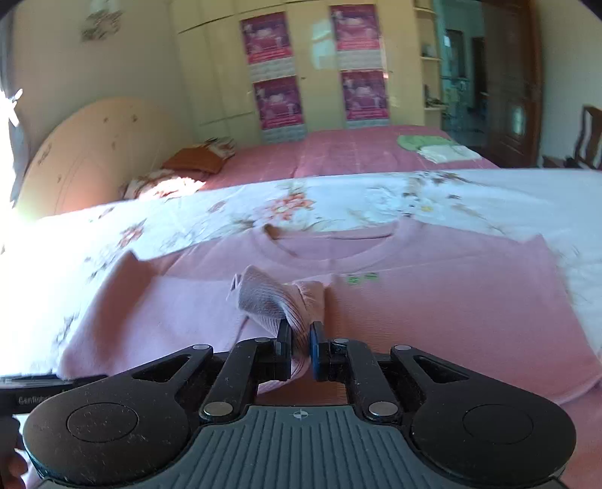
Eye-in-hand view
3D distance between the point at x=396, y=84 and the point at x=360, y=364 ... 260.6 centimetres
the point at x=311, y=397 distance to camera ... 17.6 centimetres
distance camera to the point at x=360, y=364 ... 7.9 centimetres
